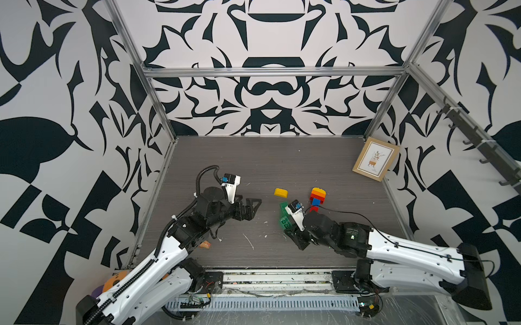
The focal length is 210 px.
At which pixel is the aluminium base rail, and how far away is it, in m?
(236, 282), 0.766 m
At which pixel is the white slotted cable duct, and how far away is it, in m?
(338, 302), 0.722 m
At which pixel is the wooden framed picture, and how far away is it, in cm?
(377, 156), 100.9 cm
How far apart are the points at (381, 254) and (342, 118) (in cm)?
84.9
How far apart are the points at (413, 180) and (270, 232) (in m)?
0.669
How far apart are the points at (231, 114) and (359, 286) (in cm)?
95.3
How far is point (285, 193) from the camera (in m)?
0.985
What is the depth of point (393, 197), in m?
1.038
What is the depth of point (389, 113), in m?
1.082
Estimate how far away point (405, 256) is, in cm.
46.8
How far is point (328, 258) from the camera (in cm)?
81.4
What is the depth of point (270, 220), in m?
0.907
